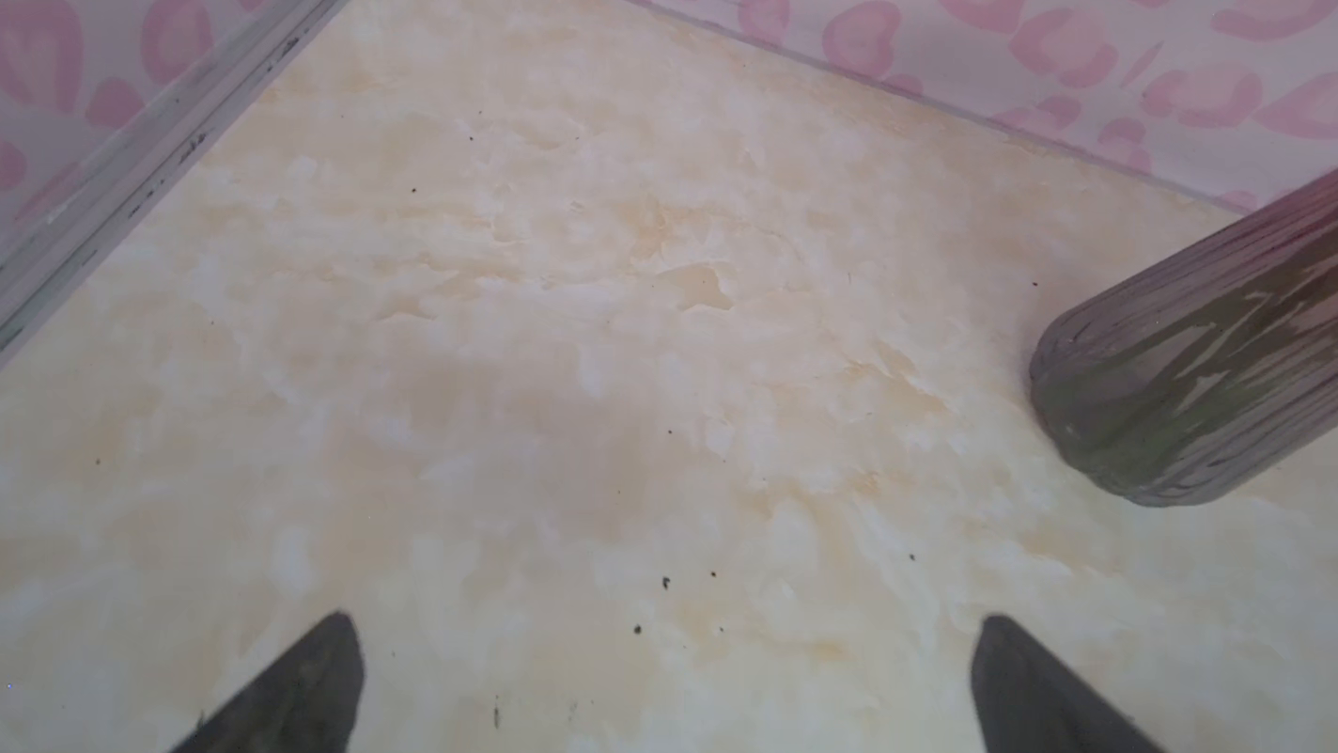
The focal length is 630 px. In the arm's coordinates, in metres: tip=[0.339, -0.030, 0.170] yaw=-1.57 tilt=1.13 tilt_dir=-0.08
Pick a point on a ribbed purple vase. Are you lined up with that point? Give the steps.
Ribbed purple vase: pixel (1305, 274)
Where the gripper would land, going straight down: (568, 750)
Gap right in the picture ≈ 0.252 m
Gap up in the picture ≈ 0.130 m
Picture right, in the arm's axes = (cos(yaw), sin(yaw)) = (cos(-1.57), sin(-1.57)) = (0.001, -1.000)
Picture up, in the arm's axes = (-sin(yaw), cos(yaw)) = (1.000, 0.001)
Move = gap right * picture right + gap up * picture up = 0.252 * (0.001, -1.000) + 0.130 * (1.000, 0.001) = (0.130, -0.252) m
Target = tip + move = (0.339, -0.030) + (0.130, -0.252) = (0.469, -0.282) m
Length of the move = sqrt(0.130^2 + (-0.252)^2) = 0.284 m
Lined up (within 0.02 m)? 0.284 >= 0.02, so no
